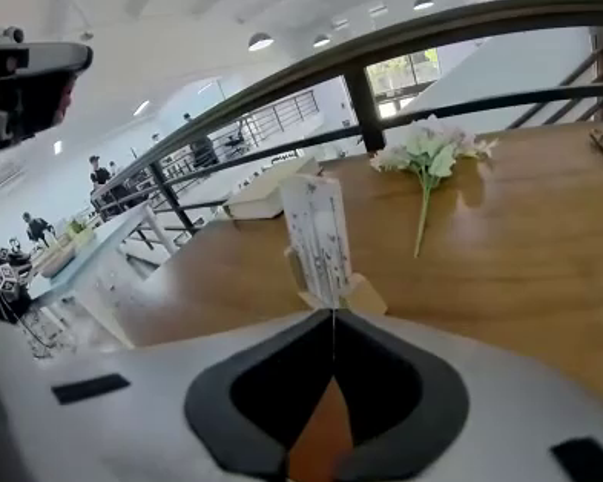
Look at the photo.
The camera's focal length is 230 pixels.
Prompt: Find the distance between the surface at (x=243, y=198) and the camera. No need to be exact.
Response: That's 51 cm.

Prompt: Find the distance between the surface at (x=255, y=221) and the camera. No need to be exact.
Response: That's 50 cm.

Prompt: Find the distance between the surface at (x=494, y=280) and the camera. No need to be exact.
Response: That's 17 cm.

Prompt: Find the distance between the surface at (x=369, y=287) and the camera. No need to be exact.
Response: That's 19 cm.

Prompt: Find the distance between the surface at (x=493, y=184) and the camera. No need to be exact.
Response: That's 26 cm.

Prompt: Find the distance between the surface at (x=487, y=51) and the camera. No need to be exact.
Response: That's 101 cm.

